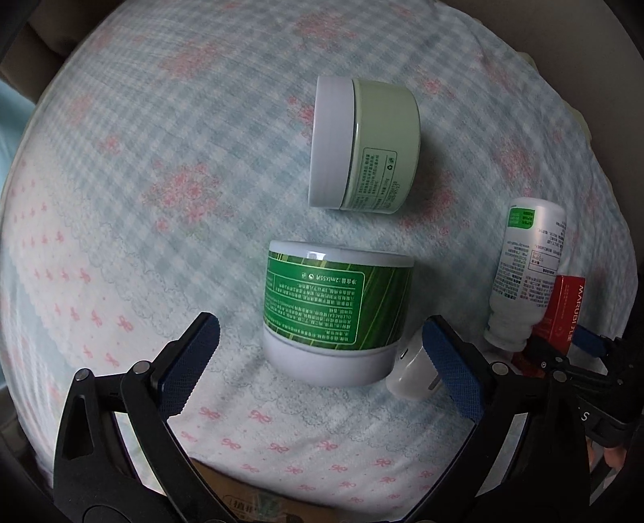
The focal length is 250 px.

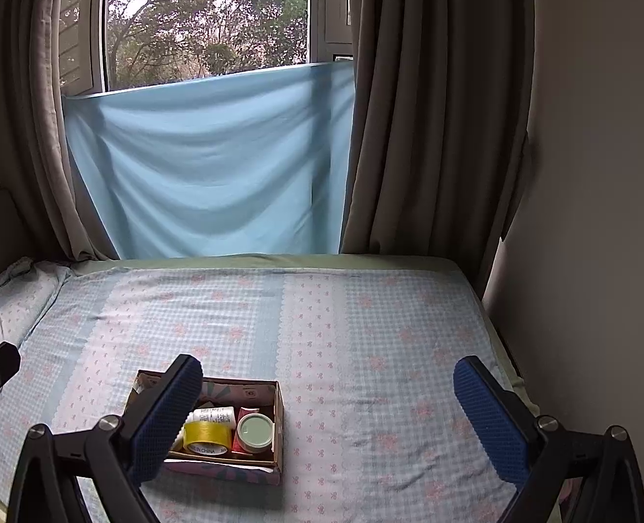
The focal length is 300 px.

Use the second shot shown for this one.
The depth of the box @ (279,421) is 475 mm.
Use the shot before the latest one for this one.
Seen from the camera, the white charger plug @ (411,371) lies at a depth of 134 mm.
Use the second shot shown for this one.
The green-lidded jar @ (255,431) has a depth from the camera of 454 mm.
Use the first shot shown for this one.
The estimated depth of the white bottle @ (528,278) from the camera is 111 mm.
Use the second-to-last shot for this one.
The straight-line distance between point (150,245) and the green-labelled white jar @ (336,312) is 119 mm.
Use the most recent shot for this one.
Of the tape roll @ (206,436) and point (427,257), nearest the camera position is the tape roll @ (206,436).
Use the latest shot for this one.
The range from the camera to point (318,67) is 827 mm.
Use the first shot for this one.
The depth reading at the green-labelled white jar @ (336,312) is 85 mm.
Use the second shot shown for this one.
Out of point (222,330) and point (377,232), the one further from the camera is point (377,232).
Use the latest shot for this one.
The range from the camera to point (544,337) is 679 mm.
